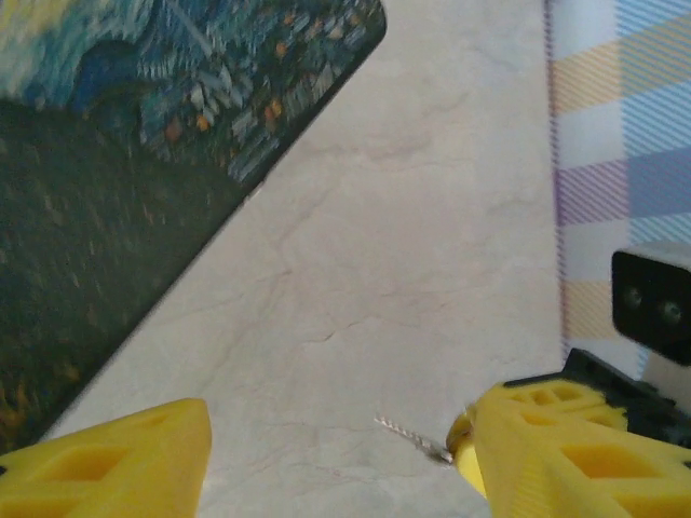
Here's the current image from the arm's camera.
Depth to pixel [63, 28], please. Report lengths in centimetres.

10.7 cm.

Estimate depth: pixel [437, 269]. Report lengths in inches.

14.9 in.

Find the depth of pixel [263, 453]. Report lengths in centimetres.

24.3 cm.

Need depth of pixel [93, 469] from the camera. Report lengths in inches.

2.8 in.

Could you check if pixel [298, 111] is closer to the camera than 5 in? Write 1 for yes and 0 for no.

0

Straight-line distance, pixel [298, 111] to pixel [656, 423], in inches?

6.9 in.

